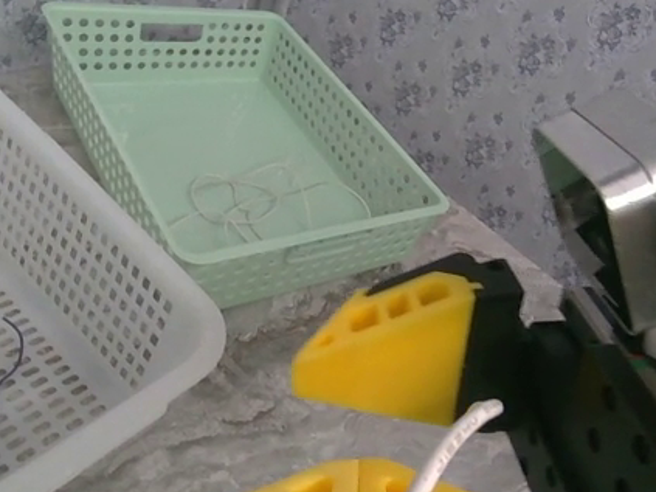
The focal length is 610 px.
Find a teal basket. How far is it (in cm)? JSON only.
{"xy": [180, 97], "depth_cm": 65.5}
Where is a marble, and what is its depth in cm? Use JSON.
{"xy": [233, 435], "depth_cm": 41.2}
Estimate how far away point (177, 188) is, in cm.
55.5
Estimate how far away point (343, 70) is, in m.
0.813
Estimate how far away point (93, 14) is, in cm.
57.3
